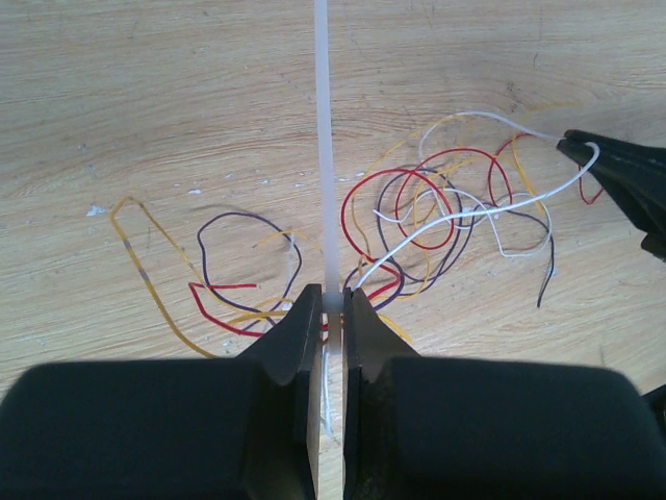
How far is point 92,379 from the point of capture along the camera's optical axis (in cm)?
3.3

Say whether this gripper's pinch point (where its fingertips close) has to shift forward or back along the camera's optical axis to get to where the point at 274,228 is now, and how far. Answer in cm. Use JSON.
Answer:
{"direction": "forward", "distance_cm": 16.5}

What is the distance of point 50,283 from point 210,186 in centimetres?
12.4

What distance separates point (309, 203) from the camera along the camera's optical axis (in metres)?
0.324

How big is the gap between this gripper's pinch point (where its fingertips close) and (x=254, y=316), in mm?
174

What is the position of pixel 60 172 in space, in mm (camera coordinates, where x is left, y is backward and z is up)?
(182, -270, 53)

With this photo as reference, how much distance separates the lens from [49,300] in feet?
0.881

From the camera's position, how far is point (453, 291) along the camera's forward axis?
0.367 metres

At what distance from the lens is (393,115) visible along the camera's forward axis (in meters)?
0.346

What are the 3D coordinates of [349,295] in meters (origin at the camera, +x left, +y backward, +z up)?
(-0.005, -0.128, -0.014)

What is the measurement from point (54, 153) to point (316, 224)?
187 millimetres

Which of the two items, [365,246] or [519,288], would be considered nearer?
[365,246]

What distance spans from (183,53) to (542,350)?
0.412 meters

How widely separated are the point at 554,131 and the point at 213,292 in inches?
14.01

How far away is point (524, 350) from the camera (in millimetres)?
394

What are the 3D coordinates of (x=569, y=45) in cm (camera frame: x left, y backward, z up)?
(-23.8, -40.5, 20.7)

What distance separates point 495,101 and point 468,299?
18.6 cm

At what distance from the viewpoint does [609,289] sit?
1.401 ft

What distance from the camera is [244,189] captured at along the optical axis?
30.7 cm

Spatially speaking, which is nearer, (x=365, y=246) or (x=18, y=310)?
(x=18, y=310)

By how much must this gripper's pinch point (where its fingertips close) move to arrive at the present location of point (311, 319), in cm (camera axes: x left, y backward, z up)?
(-0.1, 4.4, 0.0)

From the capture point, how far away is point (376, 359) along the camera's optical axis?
0.260 feet

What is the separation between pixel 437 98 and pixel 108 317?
31.6 cm

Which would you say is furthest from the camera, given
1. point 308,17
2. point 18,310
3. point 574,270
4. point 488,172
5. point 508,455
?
point 574,270

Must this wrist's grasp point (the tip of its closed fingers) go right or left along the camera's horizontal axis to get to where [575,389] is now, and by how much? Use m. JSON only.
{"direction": "right", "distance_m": 0.026}

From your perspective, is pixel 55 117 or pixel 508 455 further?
pixel 55 117

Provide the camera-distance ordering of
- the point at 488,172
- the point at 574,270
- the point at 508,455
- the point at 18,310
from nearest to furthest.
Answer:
the point at 508,455 → the point at 18,310 → the point at 488,172 → the point at 574,270
